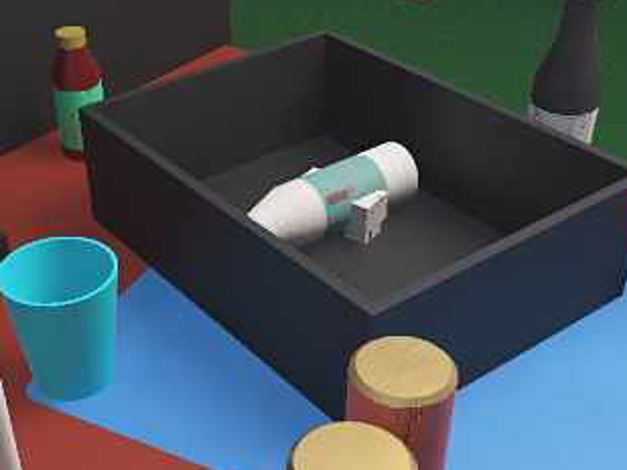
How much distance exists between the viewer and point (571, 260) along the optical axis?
0.776m

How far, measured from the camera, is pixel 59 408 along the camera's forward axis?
2.382ft

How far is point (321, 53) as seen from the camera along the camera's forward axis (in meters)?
1.052

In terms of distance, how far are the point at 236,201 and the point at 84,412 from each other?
325 mm

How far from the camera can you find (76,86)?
100.7 cm

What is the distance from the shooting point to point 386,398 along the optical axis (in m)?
0.569

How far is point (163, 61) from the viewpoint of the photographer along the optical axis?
123.8cm

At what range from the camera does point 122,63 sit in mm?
1177

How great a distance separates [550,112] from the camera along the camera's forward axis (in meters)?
0.900

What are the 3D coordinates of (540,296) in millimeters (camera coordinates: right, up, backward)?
(176, -49, -772)

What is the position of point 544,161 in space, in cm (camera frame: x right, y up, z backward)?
(19.9, 6.3, -87.0)
